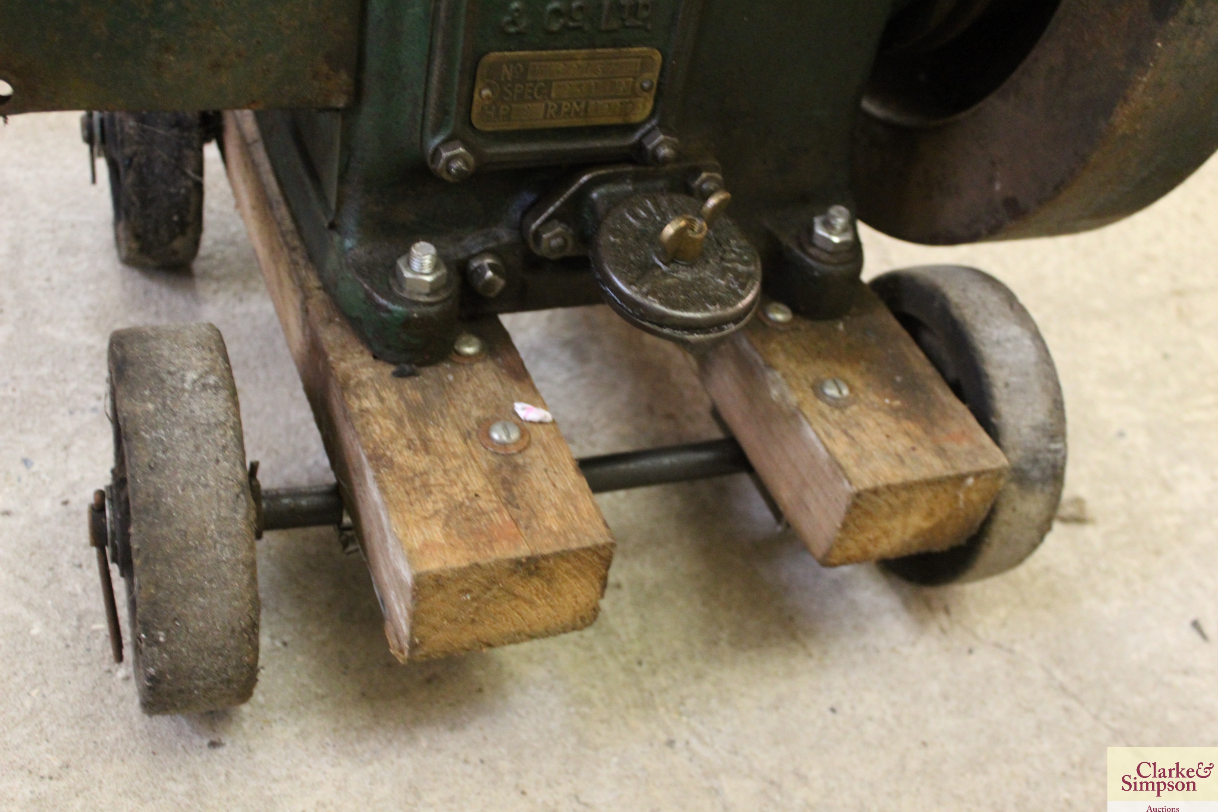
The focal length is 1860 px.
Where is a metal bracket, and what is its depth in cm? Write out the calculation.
Location: (601, 195)
Edge pixels: (520, 232), (713, 161)
Apparent size = √((713 - 520)² + (232 - 161)²) = 206 px
Physical size ≈ 9.0 cm
Depth = focal length · physical size / apparent size = 1860 · 9.0 / 206 = 81.3 cm
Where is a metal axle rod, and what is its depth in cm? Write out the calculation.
Location: (591, 466)
Edge pixels: (262, 510), (744, 455)
Apparent size = √((744 - 262)² + (510 - 455)²) = 485 px
Physical size ≈ 22.6 cm
Depth = focal length · physical size / apparent size = 1860 · 22.6 / 485 = 86.7 cm
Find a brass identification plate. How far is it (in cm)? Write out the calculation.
Location: (564, 89)
Edge pixels: (474, 96), (659, 79)
Apparent size = √((659 - 474)² + (96 - 79)²) = 186 px
Physical size ≈ 7.8 cm
Depth = focal length · physical size / apparent size = 1860 · 7.8 / 186 = 78.0 cm
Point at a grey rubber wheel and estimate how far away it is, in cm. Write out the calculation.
Location: (183, 517)
Edge pixels: (165, 328), (197, 711)
Apparent size = √((197 - 165)² + (711 - 328)²) = 384 px
Physical size ≈ 15.3 cm
Depth = focal length · physical size / apparent size = 1860 · 15.3 / 384 = 74.1 cm
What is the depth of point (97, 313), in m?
0.996
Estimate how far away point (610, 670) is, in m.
0.862
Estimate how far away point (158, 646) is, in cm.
72.9
